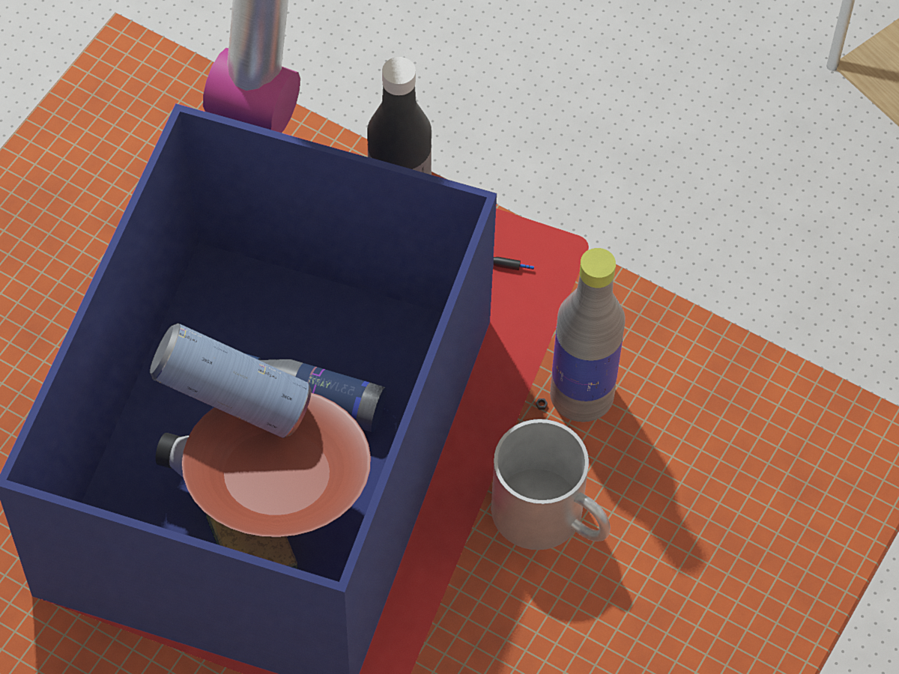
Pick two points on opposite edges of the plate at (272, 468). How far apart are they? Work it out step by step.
Real size: about 16.1 cm
Endpoints: (185, 481), (369, 454)
Size in pixels = sqrt((369 - 185)^2 + (481 - 454)^2) = 186 px
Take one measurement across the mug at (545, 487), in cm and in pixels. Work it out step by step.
Real size: about 11.9 cm
Endpoints: (536, 419), (554, 546)
Size in pixels = sqrt((554 - 536)^2 + (546 - 419)^2) = 128 px
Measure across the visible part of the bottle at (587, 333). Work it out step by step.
Real size: about 5.8 cm
Endpoints: (556, 330), (621, 338)
Size in pixels = sqrt((621 - 556)^2 + (338 - 330)^2) = 65 px
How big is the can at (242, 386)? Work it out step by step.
Real size: about 13.8 cm
Endpoints: (158, 348), (303, 414)
Size in pixels = sqrt((303 - 158)^2 + (414 - 348)^2) = 159 px
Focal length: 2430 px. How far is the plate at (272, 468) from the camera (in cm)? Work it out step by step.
Distance = focal length * real size / size in pixels = 2430 * 16.1 / 186 = 210.3 cm
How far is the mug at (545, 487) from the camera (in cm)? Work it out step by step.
Distance = focal length * real size / size in pixels = 2430 * 11.9 / 128 = 225.9 cm
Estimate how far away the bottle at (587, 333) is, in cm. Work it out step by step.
Distance = focal length * real size / size in pixels = 2430 * 5.8 / 65 = 216.8 cm
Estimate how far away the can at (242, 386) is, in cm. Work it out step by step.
Distance = focal length * real size / size in pixels = 2430 * 13.8 / 159 = 210.9 cm
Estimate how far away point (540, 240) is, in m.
2.351
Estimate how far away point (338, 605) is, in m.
1.947
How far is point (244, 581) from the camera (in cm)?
196.8
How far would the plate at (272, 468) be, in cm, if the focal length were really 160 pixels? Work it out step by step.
Distance = focal length * real size / size in pixels = 160 * 16.1 / 186 = 13.8 cm
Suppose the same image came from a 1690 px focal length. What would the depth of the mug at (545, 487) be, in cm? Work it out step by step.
Distance = focal length * real size / size in pixels = 1690 * 11.9 / 128 = 157.1 cm
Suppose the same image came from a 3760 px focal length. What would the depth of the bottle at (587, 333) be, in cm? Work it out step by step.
Distance = focal length * real size / size in pixels = 3760 * 5.8 / 65 = 335.5 cm
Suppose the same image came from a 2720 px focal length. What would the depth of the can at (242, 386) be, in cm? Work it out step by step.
Distance = focal length * real size / size in pixels = 2720 * 13.8 / 159 = 236.1 cm
